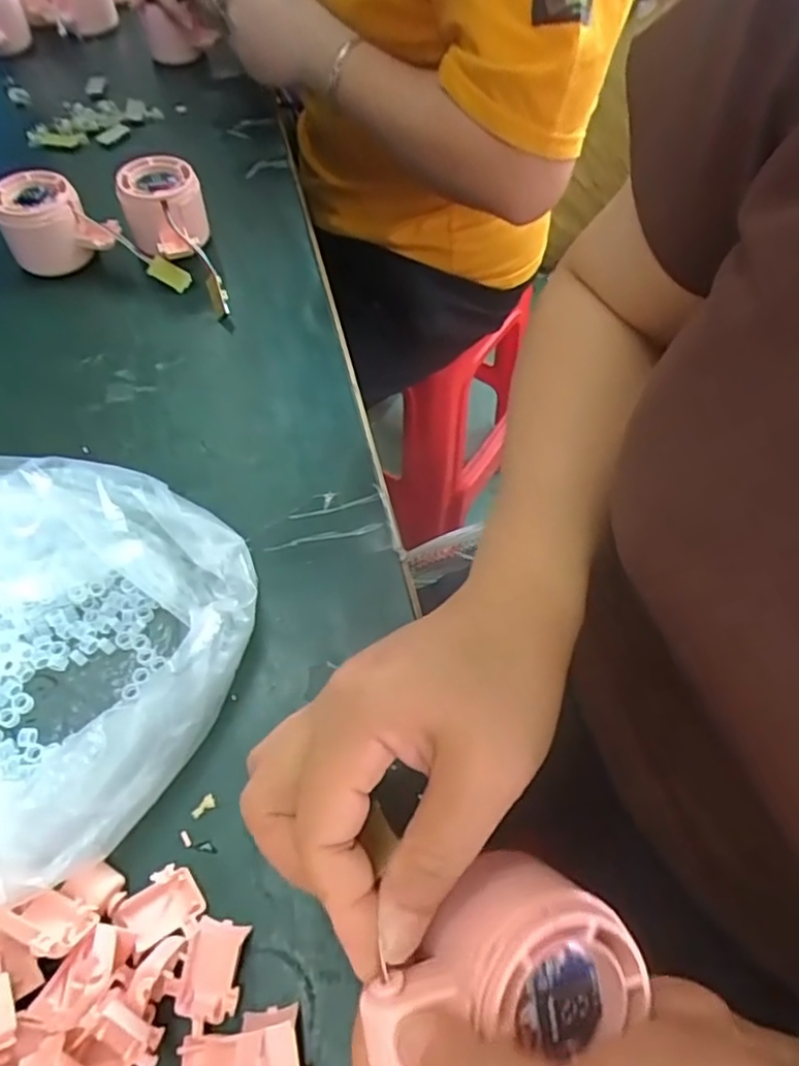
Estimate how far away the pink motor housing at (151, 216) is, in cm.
47.0
